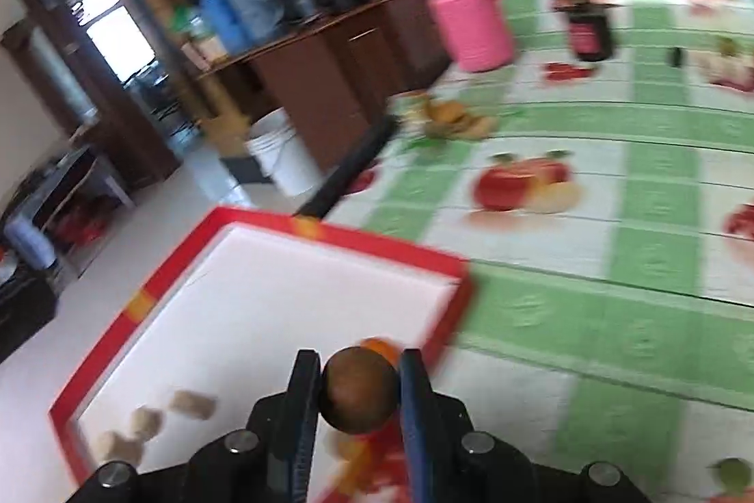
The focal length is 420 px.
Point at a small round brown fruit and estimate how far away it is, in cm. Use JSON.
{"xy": [358, 401], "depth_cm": 10.5}
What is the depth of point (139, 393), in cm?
29.2
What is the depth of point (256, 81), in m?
2.00
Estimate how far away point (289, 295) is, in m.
0.30
